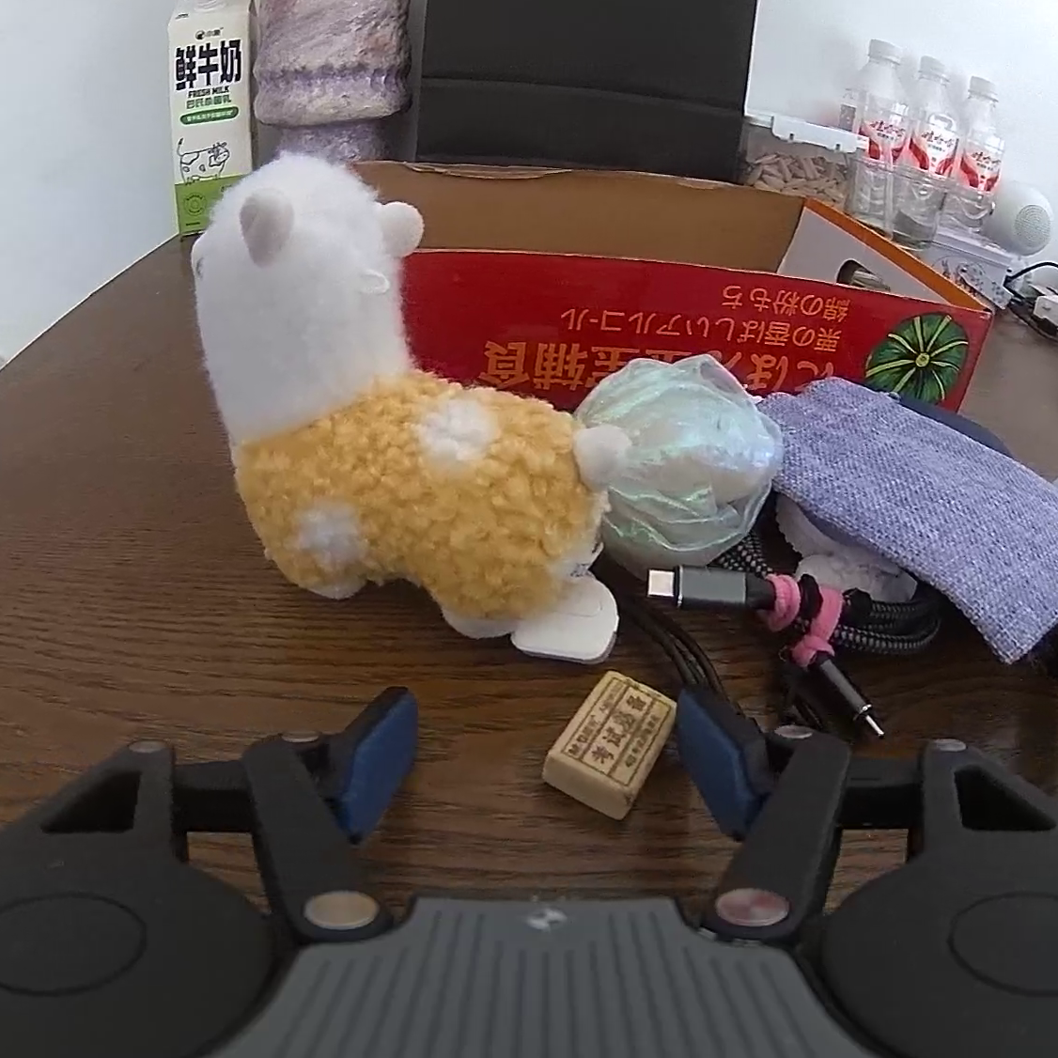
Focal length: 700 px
### How long would a straight line from the small eraser near x=603, y=757 to the plush alpaca near x=374, y=469 be, in centimetres? Answer in a sentence.
The distance separating the small eraser near x=603, y=757 and the plush alpaca near x=374, y=469 is roughly 8.5 centimeters.

### Measure the width of the small eraser near x=603, y=757 from the image. (in centimetres) Answer in a sentence.
The breadth of the small eraser near x=603, y=757 is about 2.1 centimeters.

